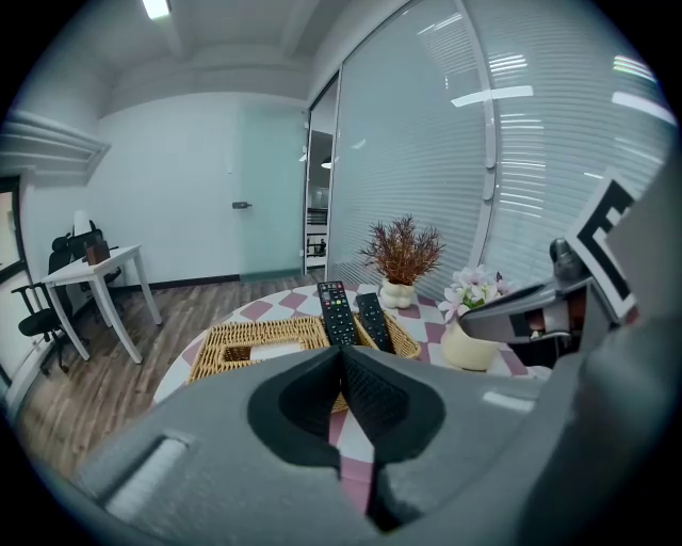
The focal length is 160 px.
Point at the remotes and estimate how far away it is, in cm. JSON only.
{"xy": [335, 311], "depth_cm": 26.8}
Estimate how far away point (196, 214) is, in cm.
149.5
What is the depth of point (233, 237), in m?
1.79
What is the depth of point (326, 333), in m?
0.25
